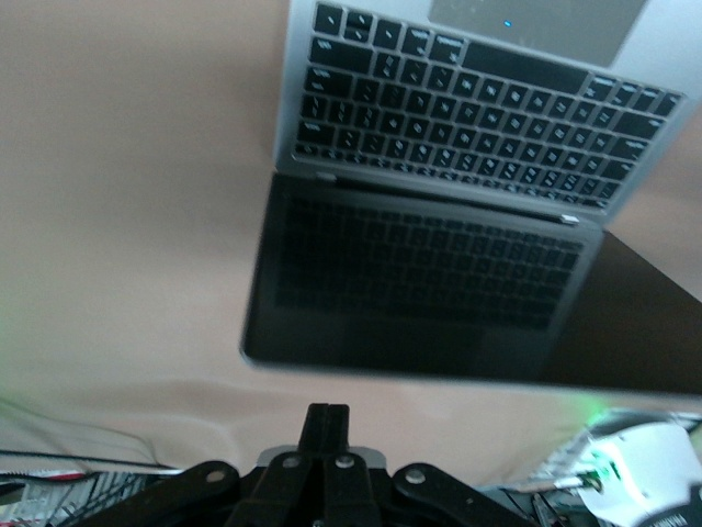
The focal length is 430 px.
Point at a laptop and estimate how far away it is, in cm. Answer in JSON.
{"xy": [488, 129], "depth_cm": 31.5}
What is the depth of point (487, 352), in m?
0.19
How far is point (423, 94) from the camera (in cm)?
29.5
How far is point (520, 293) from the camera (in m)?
0.25
